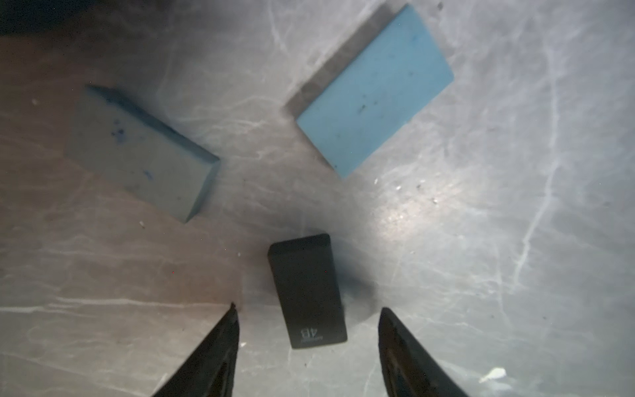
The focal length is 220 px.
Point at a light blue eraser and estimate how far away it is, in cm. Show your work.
Location: (374, 92)
Edge pixels: (350, 63), (405, 123)
Apparent size = √((405 − 350)² + (123 − 63)²) = 81 px
Actual size ≈ 2.4 cm
Depth = focal length × actual size / apparent size = 220 × 2.4 / 81 = 6.5 cm
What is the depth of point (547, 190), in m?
0.085
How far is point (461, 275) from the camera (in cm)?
9.6
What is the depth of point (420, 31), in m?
0.063
